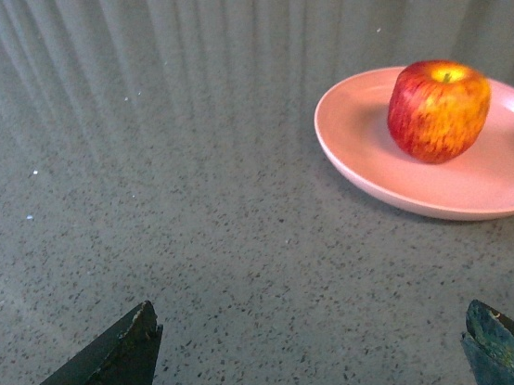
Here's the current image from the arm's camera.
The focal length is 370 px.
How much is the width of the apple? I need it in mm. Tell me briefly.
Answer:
To grasp the apple, the gripper must open about 67mm.
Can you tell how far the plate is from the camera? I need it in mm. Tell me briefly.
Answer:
The camera sees the plate at a depth of 284mm.
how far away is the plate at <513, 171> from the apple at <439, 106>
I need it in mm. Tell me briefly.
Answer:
The apple at <439, 106> and the plate at <513, 171> are 90mm apart.
